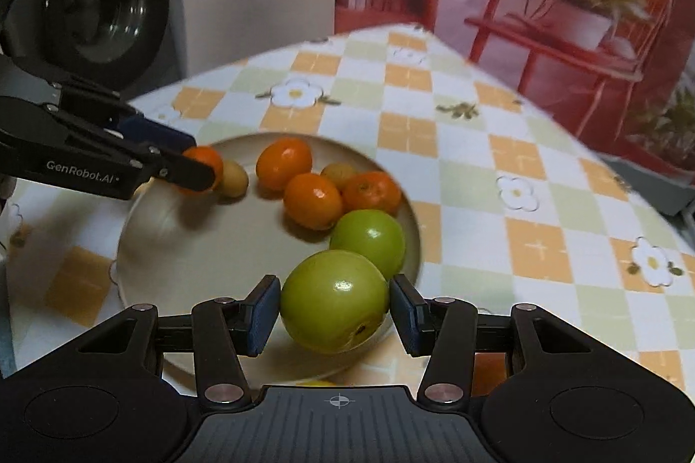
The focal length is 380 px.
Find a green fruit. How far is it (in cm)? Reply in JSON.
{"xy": [333, 301], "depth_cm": 12.6}
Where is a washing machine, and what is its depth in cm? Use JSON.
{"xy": [89, 10], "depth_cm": 86.7}
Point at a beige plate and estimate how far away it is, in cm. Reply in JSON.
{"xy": [186, 252], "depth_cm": 23.9}
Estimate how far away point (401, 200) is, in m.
0.247
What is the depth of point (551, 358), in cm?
6.0
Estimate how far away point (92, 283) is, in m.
0.222
